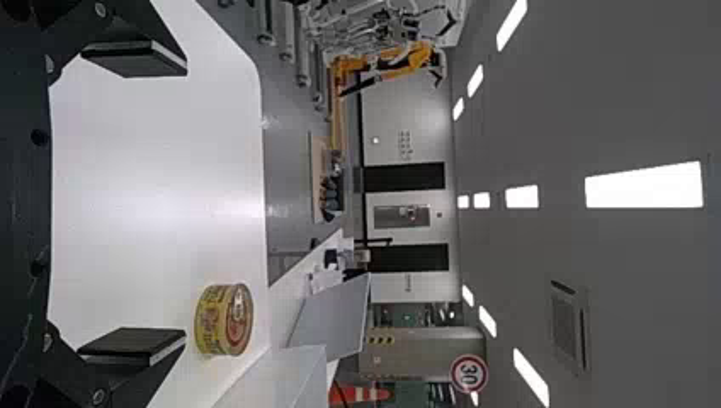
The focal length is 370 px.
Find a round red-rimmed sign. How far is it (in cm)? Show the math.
Pixel: (470, 368)
Edges: (451, 374), (487, 374)
Size in the image = 487 - 451 = 36 px
True size ≈ 42.8 cm
Depth = focal length · true size / size in the image = 370 · 42.8 / 36 = 439.9 cm
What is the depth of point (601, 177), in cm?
302.8
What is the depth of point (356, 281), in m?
1.16
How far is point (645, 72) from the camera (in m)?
2.56
